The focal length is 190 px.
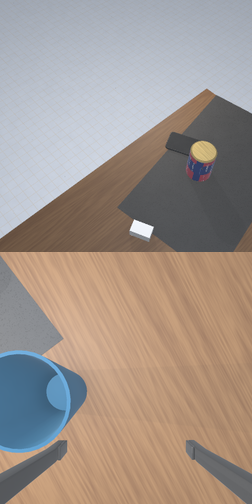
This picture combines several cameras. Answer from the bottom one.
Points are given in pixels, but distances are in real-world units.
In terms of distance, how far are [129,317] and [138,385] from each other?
9.4 cm

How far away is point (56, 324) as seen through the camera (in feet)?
0.87

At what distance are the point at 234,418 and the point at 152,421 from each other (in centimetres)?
11.4

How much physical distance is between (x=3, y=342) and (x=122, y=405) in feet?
0.60

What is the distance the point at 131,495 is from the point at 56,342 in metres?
0.24

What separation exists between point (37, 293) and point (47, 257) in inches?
2.01

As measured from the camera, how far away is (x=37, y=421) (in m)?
0.21

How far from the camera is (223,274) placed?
26.0 cm

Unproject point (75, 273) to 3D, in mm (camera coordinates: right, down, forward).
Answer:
(-70, -145, 265)

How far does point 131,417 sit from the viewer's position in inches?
10.35

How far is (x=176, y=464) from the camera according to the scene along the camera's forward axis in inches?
10.30

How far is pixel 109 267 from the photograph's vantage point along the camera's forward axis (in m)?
0.26

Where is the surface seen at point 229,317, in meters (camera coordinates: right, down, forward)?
(0.144, -0.085, 0.260)

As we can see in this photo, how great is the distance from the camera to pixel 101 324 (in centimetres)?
26.4

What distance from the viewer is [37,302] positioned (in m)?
0.27

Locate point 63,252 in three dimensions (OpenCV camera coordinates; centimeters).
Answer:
(-8.6, -17.3, 26.5)

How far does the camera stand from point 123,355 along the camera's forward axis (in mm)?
263

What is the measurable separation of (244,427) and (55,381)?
0.27 m
